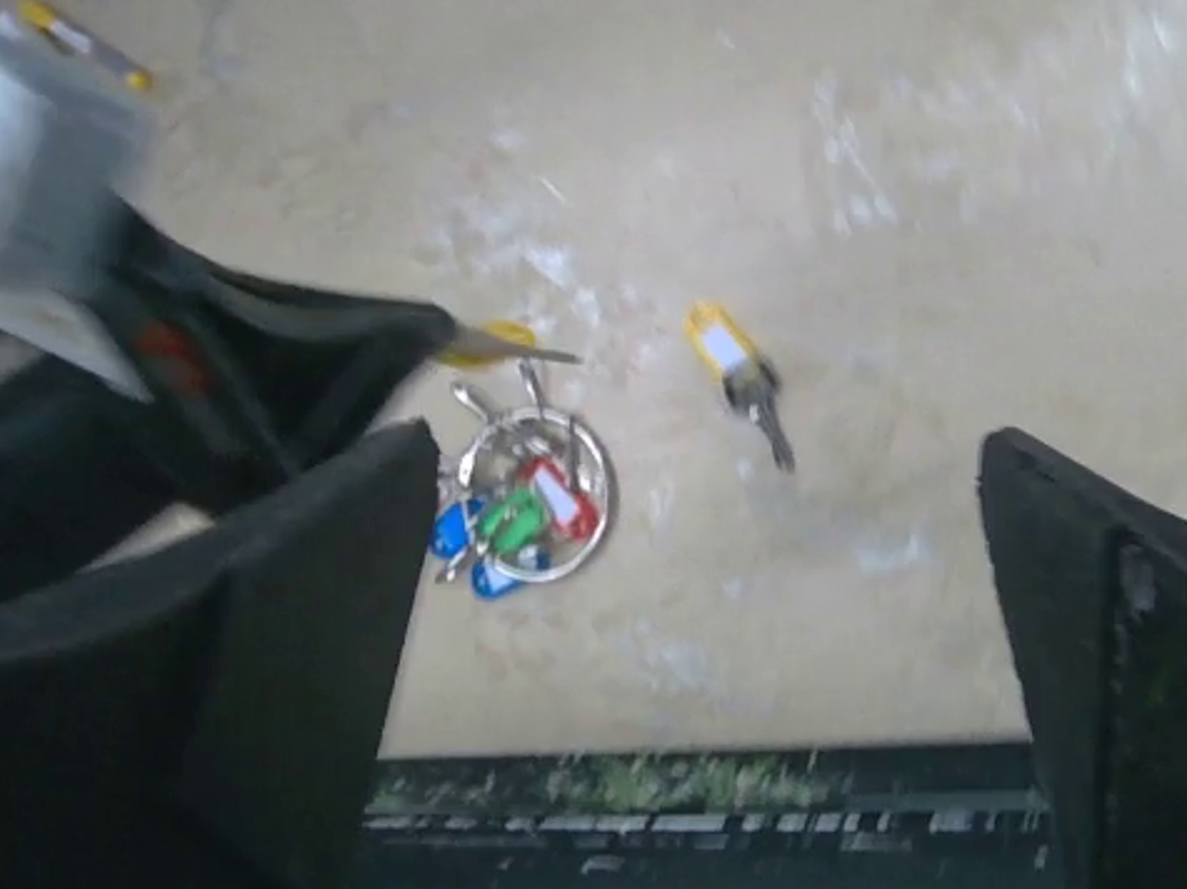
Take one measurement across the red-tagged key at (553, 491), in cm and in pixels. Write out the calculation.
Actual size ≈ 5.0 cm
Edges: (525, 463), (594, 532)
Size in the image = √((594 − 525)² + (532 − 463)²) = 98 px
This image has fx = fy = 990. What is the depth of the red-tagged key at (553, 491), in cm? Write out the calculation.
Distance = focal length × actual size / size in the image = 990 × 5.0 / 98 = 50.5 cm
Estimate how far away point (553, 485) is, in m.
0.49
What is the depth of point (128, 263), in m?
0.23
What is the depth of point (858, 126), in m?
0.44
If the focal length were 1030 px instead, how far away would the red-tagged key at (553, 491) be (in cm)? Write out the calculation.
Distance = focal length × actual size / size in the image = 1030 × 5.0 / 98 = 52.6 cm
